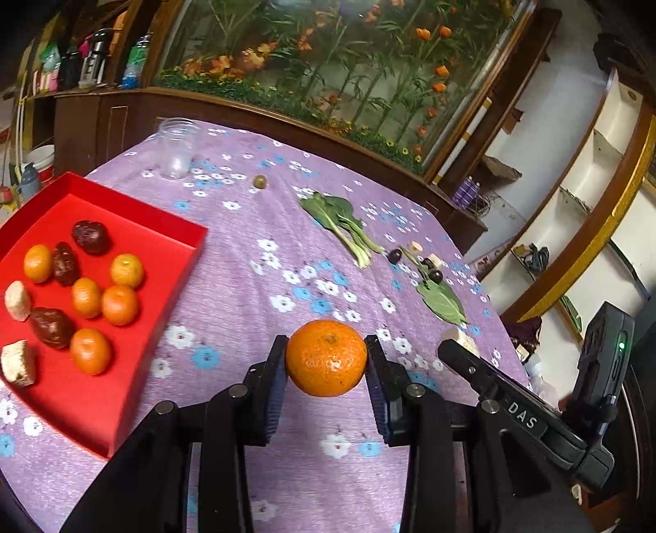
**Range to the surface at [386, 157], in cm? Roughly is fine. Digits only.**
137

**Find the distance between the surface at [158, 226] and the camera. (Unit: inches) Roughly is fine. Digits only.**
9

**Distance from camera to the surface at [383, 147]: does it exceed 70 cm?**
Yep.

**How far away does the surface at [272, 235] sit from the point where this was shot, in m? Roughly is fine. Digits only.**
0.34

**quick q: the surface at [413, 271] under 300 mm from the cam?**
Nope.

